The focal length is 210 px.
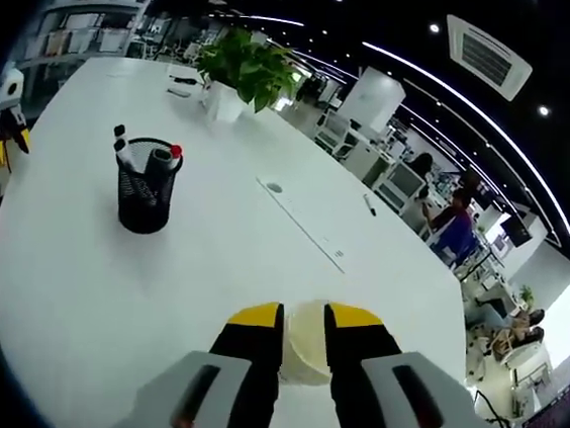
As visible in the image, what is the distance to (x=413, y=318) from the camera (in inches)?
14.63

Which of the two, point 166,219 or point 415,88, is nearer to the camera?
point 166,219

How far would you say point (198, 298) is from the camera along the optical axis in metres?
0.222

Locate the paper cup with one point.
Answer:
[305,344]

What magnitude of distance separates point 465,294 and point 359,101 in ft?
16.094

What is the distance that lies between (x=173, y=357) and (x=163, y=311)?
5.3cm

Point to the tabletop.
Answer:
(99, 285)

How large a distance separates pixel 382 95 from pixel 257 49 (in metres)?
5.106

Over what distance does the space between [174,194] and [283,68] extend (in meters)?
0.536

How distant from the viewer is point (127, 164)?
7.17 inches

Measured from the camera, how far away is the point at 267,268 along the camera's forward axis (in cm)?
31.1

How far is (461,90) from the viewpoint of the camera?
2.265m

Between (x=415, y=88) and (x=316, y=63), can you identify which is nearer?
(x=415, y=88)

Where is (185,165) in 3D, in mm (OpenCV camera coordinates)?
(-206, -98, 399)

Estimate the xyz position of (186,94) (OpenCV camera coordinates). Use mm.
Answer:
(-434, -508, 744)

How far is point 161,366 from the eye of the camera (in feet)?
0.460

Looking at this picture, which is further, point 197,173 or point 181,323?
point 197,173

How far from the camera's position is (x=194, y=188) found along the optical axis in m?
0.362

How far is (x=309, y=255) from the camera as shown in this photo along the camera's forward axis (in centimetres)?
38.0
